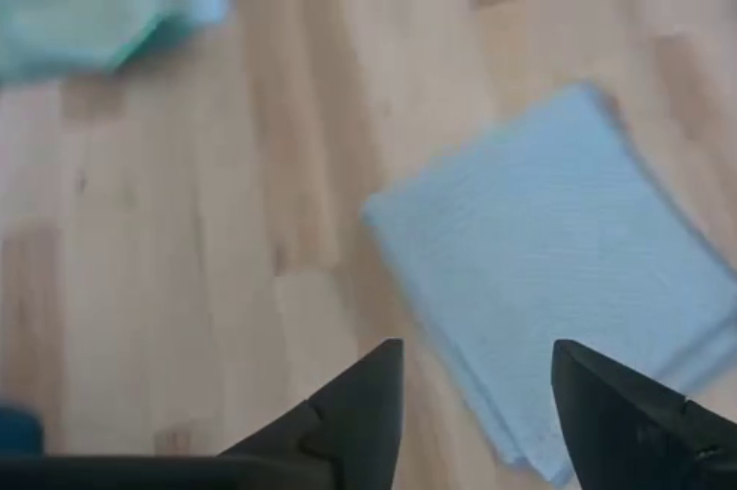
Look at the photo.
Query: If the blue towel located at <542, 248> were pushed directly toward the centre of the photo, which way would it move in the image, right or left?
A) right B) left
Result: B)
Query: Would the teal-edged cloth located at <20, 39> be on the right or left hand side of a person facing the camera head-on?
A) left B) right
Result: B)
Query: Suppose the image is mirrored across its horizontal midline. Is the teal-edged cloth located at <20, 39> then left or right of centre?
A) right B) left
Result: B)
